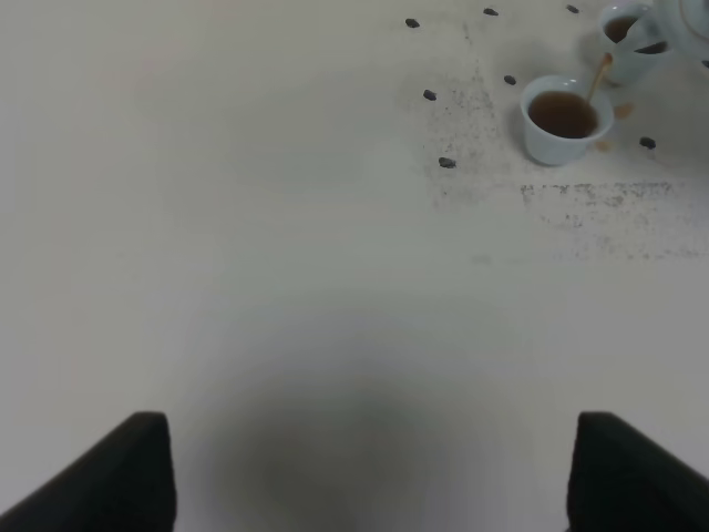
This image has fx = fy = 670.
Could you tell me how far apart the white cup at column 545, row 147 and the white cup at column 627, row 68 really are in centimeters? As the crow flies, the white cup at column 545, row 147 to the white cup at column 627, row 68 is 10.1 centimeters.
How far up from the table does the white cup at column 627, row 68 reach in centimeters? The white cup at column 627, row 68 rises 3.1 centimeters from the table.
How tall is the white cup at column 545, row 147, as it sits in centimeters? The white cup at column 545, row 147 stands 3.8 centimeters high.
